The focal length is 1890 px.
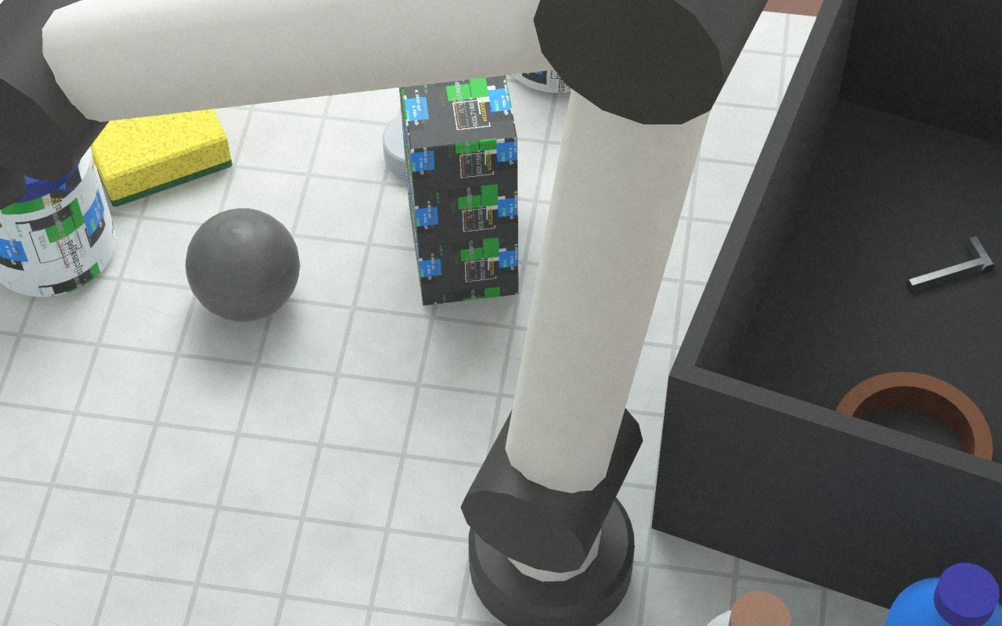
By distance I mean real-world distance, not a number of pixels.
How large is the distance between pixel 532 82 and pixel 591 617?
41.7 cm

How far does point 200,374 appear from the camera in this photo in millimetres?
1207

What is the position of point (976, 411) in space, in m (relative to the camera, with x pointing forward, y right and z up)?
(1.153, 0.291, -0.060)

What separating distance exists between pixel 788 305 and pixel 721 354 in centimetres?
13.2

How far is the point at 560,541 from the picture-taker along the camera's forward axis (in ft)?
3.292

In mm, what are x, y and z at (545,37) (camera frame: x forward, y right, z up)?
(692, 16, 101)

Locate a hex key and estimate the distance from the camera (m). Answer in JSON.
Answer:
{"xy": [955, 270], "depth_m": 1.233}

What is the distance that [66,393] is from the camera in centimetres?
120.0

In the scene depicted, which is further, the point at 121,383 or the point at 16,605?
the point at 121,383

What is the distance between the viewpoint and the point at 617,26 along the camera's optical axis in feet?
2.199

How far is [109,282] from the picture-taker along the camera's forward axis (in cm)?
124.9

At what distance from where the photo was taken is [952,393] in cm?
116.0

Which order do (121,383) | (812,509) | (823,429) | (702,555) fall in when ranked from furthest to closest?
(121,383), (702,555), (812,509), (823,429)

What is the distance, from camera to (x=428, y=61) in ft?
2.445

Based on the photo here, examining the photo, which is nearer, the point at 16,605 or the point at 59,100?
the point at 59,100

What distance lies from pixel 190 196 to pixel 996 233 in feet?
1.788

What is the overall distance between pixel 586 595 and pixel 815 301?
277mm

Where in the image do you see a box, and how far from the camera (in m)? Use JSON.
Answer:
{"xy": [462, 188], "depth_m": 1.140}

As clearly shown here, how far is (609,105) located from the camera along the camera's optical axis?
2.316 ft
